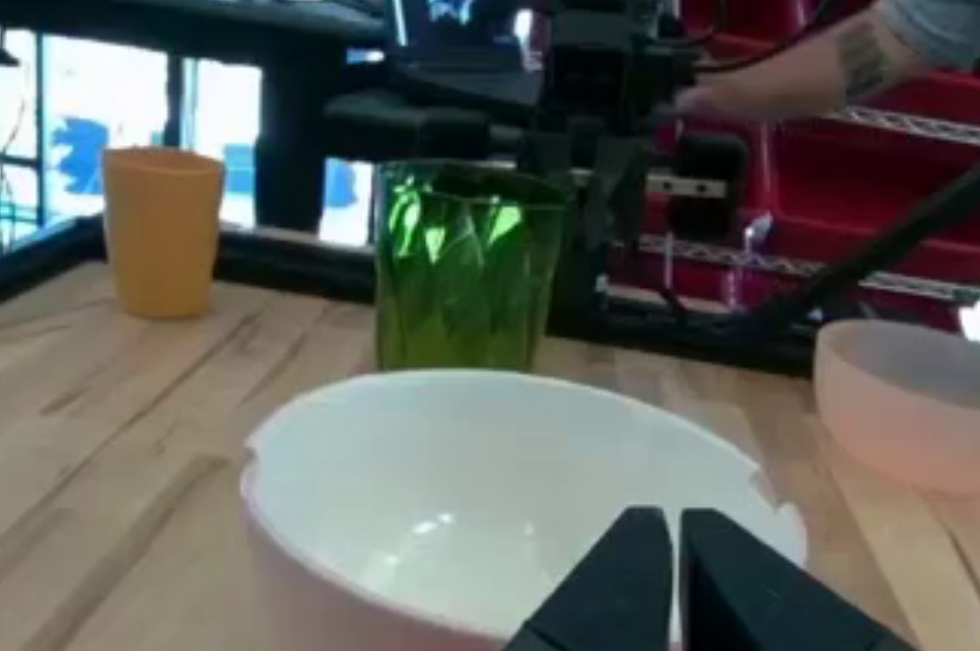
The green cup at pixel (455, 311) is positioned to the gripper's left.
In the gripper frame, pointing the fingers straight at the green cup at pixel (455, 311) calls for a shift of 7 centimetres to the left and 7 centimetres down.
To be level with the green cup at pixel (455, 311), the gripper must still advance 33 centimetres.
